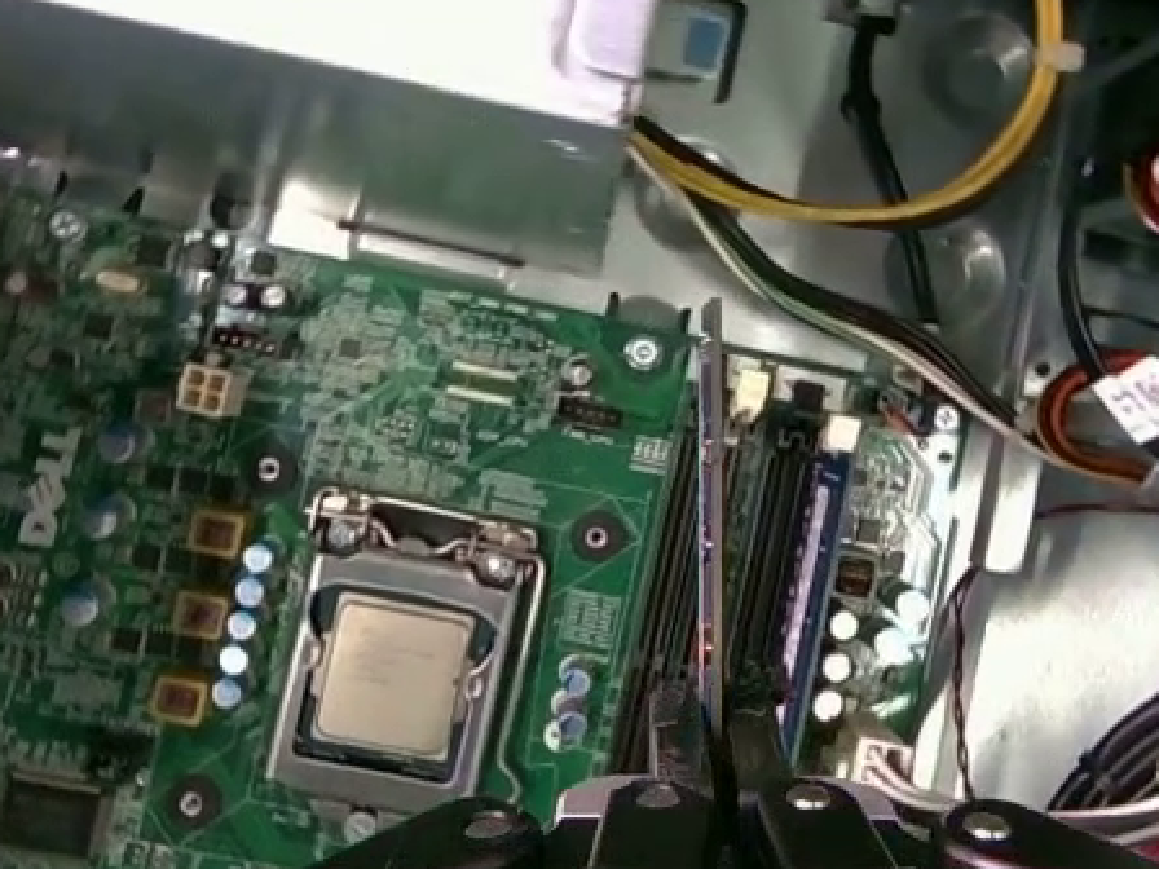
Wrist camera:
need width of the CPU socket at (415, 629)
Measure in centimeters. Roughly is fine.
5 cm
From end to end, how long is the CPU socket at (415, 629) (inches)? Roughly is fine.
3 in
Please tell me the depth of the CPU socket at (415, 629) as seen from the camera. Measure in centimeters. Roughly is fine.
22 cm
